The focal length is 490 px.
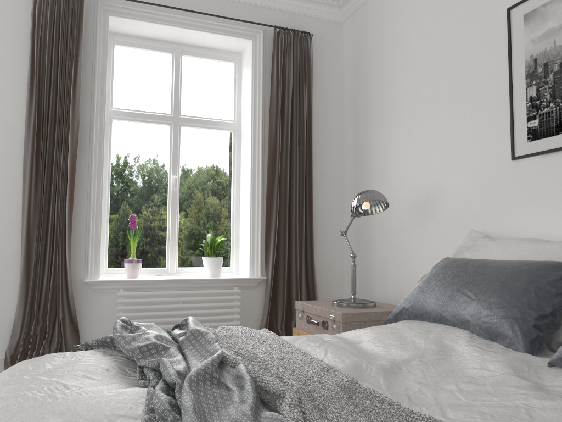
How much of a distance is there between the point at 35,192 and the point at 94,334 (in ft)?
3.46

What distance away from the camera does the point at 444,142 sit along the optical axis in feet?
9.86

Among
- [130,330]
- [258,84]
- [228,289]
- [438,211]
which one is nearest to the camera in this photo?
[130,330]

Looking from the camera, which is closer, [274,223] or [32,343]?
[32,343]

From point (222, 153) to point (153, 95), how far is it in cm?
73

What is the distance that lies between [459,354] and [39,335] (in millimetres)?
2677

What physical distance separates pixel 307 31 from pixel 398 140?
4.55ft

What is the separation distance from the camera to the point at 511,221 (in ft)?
8.24

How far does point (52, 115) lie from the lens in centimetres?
331

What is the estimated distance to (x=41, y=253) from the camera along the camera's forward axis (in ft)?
10.6

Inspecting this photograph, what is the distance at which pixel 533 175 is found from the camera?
2.40 m

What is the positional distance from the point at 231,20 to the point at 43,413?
3.36 metres

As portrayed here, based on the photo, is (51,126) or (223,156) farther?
(223,156)

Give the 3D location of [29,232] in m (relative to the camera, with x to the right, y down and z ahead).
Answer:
(-1.65, 0.14, 3.19)

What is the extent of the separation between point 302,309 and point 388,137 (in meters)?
1.41

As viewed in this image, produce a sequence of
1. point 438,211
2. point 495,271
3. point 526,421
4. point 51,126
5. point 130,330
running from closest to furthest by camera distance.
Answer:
point 526,421, point 130,330, point 495,271, point 438,211, point 51,126

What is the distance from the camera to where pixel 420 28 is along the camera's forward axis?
3.27m

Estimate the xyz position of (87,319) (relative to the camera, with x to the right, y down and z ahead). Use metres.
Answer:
(-1.34, 0.75, 3.37)

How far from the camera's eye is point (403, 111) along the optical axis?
11.2 ft

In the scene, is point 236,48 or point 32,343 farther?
point 236,48

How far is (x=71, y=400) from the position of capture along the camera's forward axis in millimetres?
1171

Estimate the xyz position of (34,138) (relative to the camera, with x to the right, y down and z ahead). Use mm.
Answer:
(-1642, -480, 3240)

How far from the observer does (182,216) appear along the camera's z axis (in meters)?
4.02
